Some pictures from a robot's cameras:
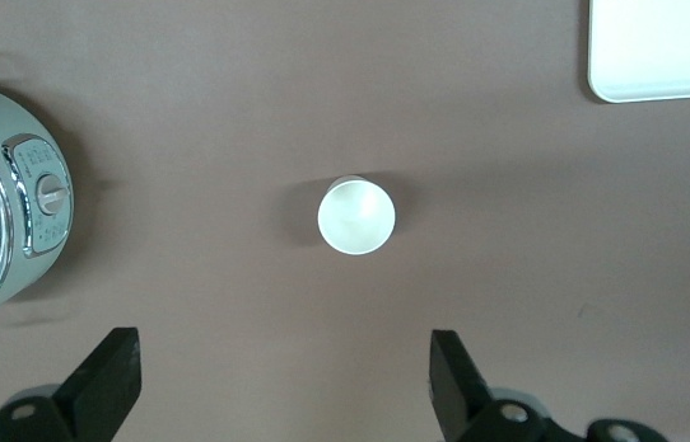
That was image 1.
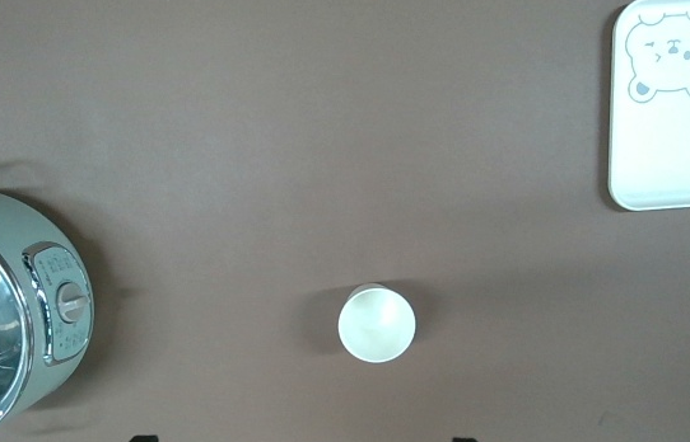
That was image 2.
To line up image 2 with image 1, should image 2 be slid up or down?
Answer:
Up.
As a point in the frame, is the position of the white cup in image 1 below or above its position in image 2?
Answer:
Above.
